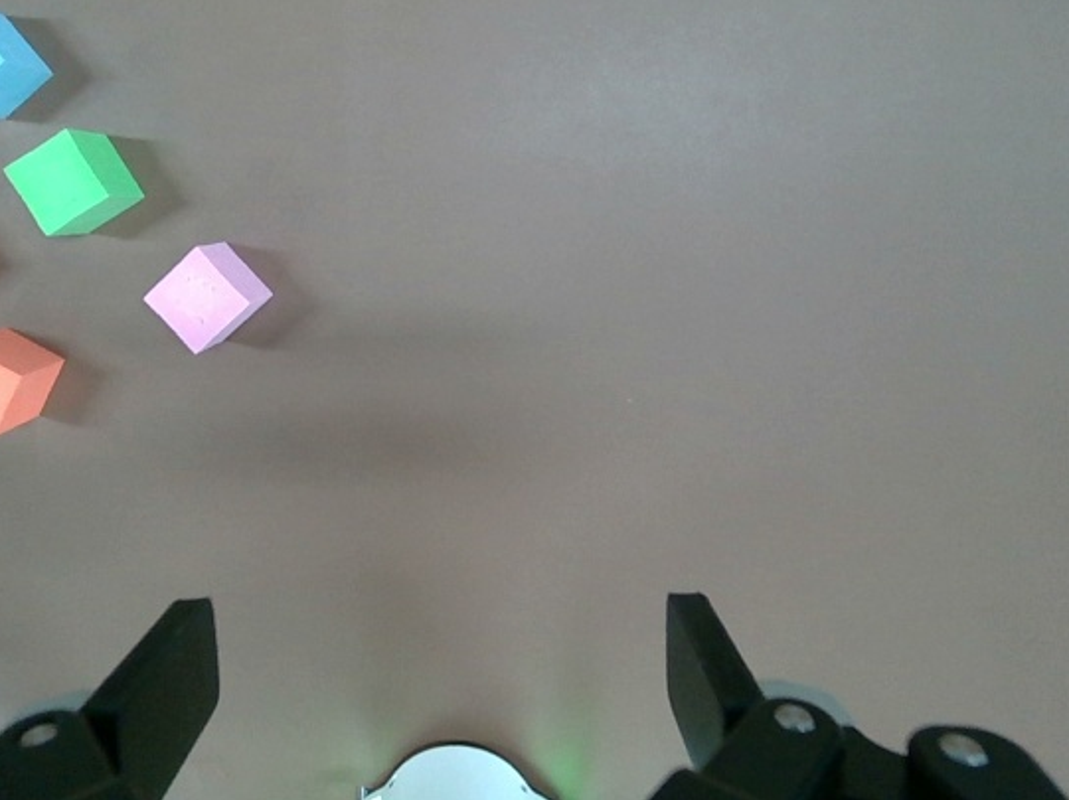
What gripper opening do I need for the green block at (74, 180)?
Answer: 8.1cm
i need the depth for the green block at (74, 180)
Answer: 57.8cm
